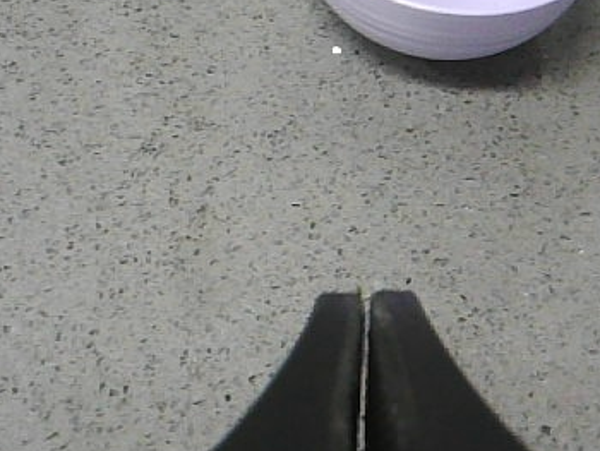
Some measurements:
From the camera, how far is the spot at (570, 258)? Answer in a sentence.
Along the camera's viewing axis, the spot at (570, 258) is 318 mm out.
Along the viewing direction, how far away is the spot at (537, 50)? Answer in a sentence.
From where the picture was taken, the spot at (537, 50) is about 372 mm away.
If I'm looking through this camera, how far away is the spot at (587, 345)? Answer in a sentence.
Looking through the camera, the spot at (587, 345) is about 300 mm away.
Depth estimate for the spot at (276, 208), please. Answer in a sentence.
By my estimate, the spot at (276, 208) is 327 mm from the camera.
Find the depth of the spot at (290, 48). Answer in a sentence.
The z-distance from the camera to the spot at (290, 48) is 369 mm.
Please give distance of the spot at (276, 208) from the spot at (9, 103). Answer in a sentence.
Measured point to point, the spot at (276, 208) and the spot at (9, 103) are 118 mm apart.
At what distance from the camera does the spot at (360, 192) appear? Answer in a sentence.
From the viewpoint of this photo, the spot at (360, 192) is 331 mm away.
